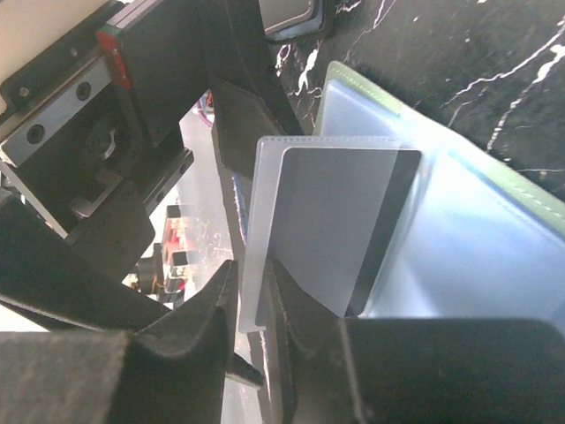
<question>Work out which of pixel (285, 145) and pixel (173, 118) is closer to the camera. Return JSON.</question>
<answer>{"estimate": "pixel (285, 145)"}</answer>
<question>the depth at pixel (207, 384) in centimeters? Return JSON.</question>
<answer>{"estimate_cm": 6}</answer>
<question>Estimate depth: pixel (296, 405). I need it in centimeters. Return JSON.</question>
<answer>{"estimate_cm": 6}</answer>
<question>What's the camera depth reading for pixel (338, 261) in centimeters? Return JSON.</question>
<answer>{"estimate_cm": 16}</answer>
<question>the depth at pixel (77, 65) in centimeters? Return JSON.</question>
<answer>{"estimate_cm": 11}</answer>
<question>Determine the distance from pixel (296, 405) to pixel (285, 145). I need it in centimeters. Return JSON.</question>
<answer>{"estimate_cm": 8}</answer>
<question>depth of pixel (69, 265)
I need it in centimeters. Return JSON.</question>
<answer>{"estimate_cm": 10}</answer>
